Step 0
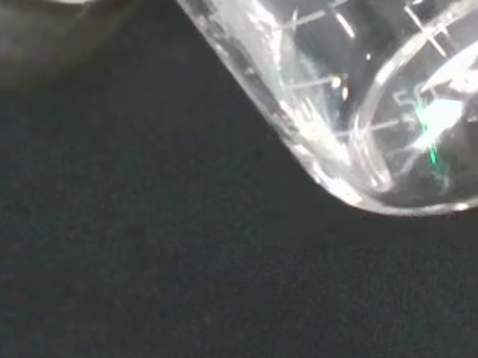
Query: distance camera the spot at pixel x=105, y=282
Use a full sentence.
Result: The spot at pixel x=105, y=282 is at a depth of 0.226 meters.
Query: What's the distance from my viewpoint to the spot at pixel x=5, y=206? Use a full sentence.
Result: The scene depth at the spot at pixel x=5, y=206 is 0.228 meters.
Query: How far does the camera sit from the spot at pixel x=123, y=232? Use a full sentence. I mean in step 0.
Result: In camera coordinates, the spot at pixel x=123, y=232 has a depth of 0.229 meters.
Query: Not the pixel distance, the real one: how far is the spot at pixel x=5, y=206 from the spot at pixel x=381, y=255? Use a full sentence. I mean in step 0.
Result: The distance of the spot at pixel x=5, y=206 from the spot at pixel x=381, y=255 is about 0.093 meters.
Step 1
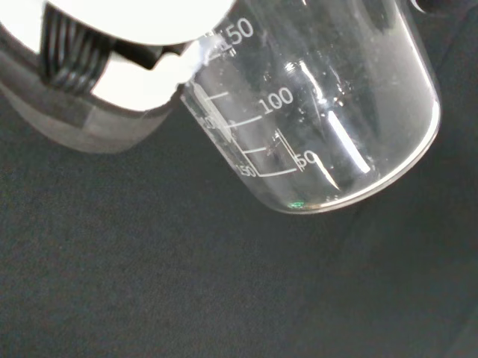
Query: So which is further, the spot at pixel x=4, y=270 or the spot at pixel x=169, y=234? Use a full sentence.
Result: Depth comparison of the spot at pixel x=4, y=270 and the spot at pixel x=169, y=234: the farther is the spot at pixel x=169, y=234.
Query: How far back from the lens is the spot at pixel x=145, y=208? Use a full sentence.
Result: Seen from the camera, the spot at pixel x=145, y=208 lies at a depth of 0.296 meters.
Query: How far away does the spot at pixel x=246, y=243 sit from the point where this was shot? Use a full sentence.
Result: The photo places the spot at pixel x=246, y=243 at a depth of 0.341 meters.
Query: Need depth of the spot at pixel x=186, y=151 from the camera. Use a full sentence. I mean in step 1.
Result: From the lens, the spot at pixel x=186, y=151 is about 0.299 meters away.
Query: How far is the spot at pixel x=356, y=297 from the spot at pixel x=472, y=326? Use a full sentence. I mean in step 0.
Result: The spot at pixel x=356, y=297 and the spot at pixel x=472, y=326 sit about 0.030 meters from each other.
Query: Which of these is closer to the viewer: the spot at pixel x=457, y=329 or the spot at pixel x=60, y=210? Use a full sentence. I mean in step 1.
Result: Comparing how far the spot at pixel x=457, y=329 and the spot at pixel x=60, y=210 are from the camera, the nearer is the spot at pixel x=60, y=210.
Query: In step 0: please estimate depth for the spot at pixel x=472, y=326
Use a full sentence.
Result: The distance from the camera to the spot at pixel x=472, y=326 is 0.233 meters.
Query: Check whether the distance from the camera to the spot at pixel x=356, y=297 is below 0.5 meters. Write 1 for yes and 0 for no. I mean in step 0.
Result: 1
